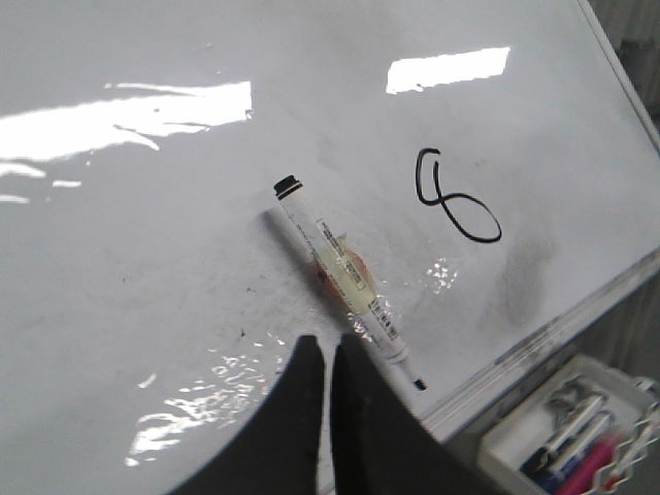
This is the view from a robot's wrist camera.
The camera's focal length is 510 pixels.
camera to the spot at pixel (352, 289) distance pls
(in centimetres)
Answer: 27.4 cm
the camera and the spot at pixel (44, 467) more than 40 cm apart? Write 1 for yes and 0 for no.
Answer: 0
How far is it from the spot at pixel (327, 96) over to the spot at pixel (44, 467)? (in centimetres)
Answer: 25.4 cm
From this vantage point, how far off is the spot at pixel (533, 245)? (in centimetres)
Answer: 40.2 cm
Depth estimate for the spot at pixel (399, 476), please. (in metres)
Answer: 0.065 m
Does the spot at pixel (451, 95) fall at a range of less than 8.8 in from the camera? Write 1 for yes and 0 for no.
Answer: 0
